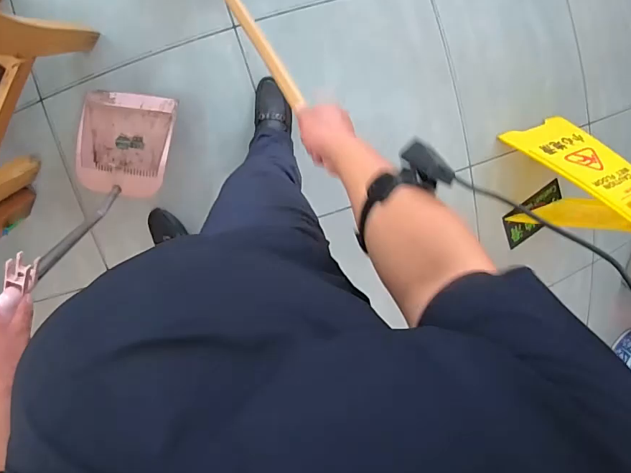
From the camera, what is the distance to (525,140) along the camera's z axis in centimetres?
130.8

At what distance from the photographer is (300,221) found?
0.592 metres

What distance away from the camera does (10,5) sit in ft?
3.106

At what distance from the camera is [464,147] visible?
138.0 cm

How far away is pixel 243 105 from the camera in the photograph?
1.186 metres

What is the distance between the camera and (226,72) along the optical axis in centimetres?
115.7

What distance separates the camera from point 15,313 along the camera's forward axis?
404mm

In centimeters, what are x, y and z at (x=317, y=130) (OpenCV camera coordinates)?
(0.5, -13.2, 54.2)

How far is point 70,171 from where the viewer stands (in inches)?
43.94

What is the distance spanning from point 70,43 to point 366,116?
33.51 inches

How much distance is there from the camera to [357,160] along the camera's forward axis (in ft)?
1.581

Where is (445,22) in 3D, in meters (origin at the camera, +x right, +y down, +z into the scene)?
(0.436, -0.656, 1.233)

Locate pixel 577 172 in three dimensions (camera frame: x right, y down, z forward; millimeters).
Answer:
(786, -170, 1133)
